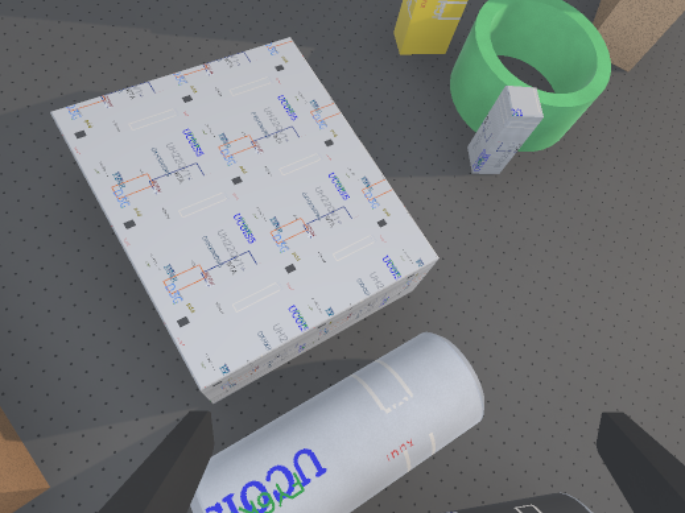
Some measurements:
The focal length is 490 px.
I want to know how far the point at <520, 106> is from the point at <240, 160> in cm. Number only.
16

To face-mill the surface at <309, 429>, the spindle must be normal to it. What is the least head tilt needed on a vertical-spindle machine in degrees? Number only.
33

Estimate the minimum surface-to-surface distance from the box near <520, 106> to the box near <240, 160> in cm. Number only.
8

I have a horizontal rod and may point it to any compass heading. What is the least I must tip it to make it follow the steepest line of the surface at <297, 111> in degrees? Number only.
0

